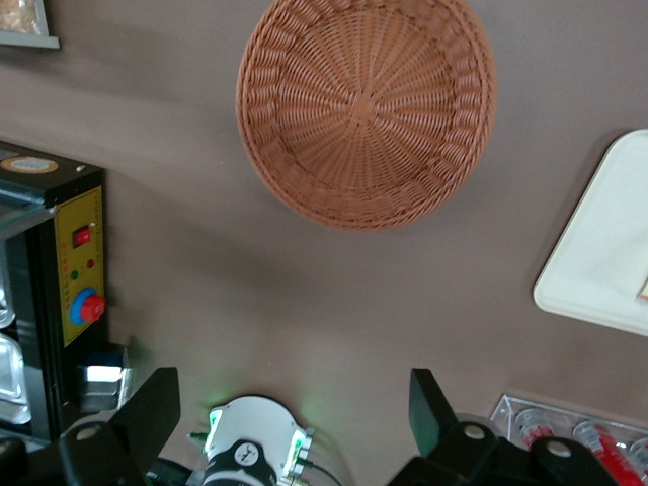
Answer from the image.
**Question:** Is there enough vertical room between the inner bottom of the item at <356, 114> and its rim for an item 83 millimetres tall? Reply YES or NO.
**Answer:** NO.

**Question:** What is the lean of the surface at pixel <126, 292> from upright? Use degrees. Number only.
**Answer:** 90

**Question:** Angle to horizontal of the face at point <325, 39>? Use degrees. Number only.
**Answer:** 1

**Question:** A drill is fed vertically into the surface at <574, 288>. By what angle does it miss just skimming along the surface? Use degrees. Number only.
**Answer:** 89

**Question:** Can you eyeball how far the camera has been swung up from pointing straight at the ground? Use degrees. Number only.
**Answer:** 26

